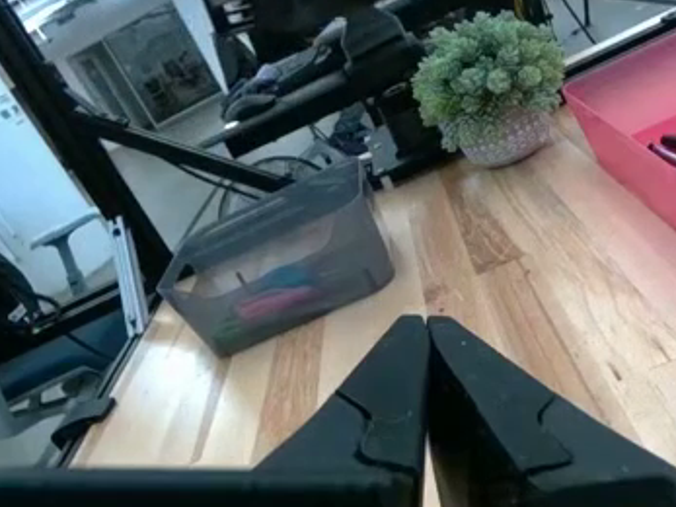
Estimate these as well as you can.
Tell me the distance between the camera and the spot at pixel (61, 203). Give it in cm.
442.2
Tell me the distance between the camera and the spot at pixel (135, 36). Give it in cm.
471.6
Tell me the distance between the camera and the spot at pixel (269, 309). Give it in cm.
54.6
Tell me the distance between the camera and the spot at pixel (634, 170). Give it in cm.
43.4
